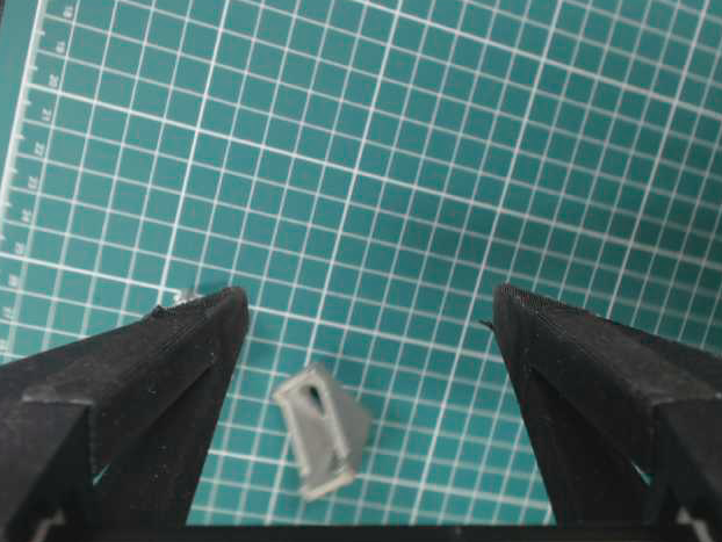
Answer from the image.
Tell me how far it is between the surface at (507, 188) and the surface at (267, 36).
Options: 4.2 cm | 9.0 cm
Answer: 9.0 cm
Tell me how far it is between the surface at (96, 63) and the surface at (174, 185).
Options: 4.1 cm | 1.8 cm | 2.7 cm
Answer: 4.1 cm
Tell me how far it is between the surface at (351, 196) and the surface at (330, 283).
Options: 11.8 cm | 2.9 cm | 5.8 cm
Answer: 2.9 cm
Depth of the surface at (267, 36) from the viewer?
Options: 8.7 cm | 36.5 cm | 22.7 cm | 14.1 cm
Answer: 22.7 cm
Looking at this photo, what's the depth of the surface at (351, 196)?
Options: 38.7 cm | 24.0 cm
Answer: 24.0 cm
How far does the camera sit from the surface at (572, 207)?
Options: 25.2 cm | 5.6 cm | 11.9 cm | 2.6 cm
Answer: 25.2 cm
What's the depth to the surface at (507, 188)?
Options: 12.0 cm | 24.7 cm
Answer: 24.7 cm
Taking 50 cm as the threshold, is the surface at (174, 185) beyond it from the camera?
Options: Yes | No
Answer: No
